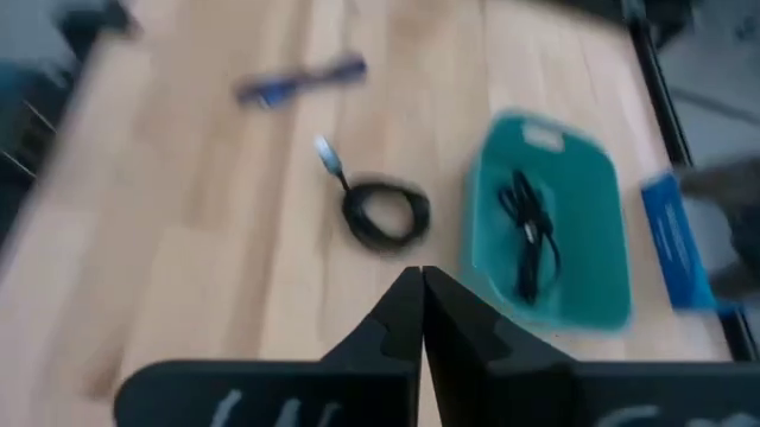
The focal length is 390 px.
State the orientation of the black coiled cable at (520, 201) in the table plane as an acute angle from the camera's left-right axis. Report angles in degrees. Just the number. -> 88
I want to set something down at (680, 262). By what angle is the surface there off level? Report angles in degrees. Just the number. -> 87
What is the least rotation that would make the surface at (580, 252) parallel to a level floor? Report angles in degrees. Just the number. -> 80
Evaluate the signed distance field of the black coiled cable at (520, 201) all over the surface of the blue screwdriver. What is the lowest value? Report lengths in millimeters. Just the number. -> 196
